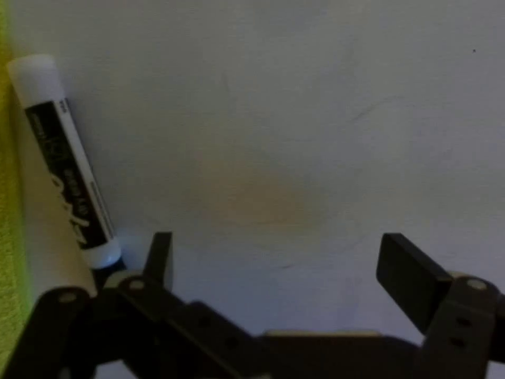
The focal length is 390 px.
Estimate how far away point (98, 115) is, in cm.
16.9
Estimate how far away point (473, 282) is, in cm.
11.0
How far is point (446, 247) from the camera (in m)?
0.176
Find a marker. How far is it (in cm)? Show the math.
Location: (32, 70)
Edge pixels: (51, 176), (89, 163)
Span in pixels = √((89 − 51)² + (176 − 163)²) = 40 px
Actual span ≈ 1.6 cm
Depth = focal length × actual span ÷ span in pixels = 390 × 1.6 ÷ 40 = 15.6 cm
